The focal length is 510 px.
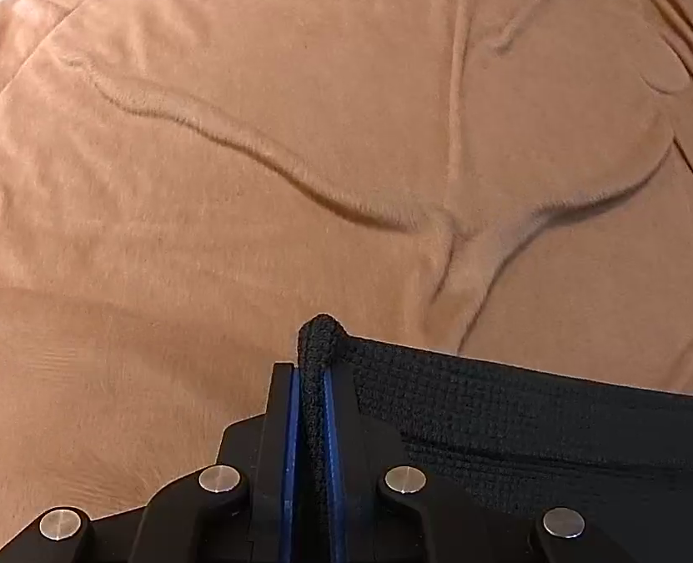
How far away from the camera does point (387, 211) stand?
204mm

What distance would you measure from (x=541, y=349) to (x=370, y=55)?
17.1cm

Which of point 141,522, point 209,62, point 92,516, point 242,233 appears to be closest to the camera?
point 141,522

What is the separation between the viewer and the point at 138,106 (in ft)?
0.71

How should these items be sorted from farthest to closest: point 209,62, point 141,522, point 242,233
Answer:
1. point 209,62
2. point 242,233
3. point 141,522

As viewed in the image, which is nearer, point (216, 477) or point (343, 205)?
point (216, 477)

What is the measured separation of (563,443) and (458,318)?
0.06 metres

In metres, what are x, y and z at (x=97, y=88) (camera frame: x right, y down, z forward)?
(-0.125, -0.096, 0.223)

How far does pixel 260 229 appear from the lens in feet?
0.65

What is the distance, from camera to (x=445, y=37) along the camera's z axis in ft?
0.87

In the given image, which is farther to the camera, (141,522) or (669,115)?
(669,115)

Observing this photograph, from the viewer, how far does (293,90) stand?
0.773ft

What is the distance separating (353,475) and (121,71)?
0.763 feet

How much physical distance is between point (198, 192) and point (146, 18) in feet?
0.43

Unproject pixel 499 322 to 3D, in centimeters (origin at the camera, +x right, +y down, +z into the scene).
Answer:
(6.0, 1.6, 19.4)

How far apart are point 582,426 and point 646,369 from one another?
6.4cm

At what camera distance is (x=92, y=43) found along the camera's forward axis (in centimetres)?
23.6

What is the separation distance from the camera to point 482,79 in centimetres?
25.4

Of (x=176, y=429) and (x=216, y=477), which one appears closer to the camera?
(x=216, y=477)

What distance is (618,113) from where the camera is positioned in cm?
25.8

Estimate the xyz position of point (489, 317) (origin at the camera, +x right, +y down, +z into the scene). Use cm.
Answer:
(5.5, 1.4, 19.4)

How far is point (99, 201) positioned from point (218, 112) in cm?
6.9

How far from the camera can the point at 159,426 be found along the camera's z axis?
0.510ft
